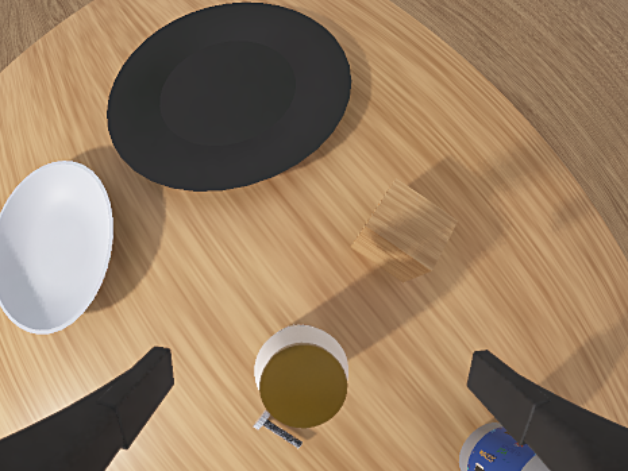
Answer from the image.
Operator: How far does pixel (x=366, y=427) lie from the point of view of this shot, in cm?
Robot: It's roughly 20.6 cm from the lens.
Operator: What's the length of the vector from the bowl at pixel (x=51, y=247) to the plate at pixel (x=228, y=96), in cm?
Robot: I'd say 20.3 cm.
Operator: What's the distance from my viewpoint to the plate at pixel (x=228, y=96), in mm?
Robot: I'd say 263 mm.
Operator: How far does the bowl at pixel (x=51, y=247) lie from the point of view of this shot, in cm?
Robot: Depth: 22.1 cm.
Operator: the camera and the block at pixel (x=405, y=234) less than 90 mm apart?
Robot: no
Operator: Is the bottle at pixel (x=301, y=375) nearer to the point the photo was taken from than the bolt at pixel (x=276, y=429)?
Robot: yes
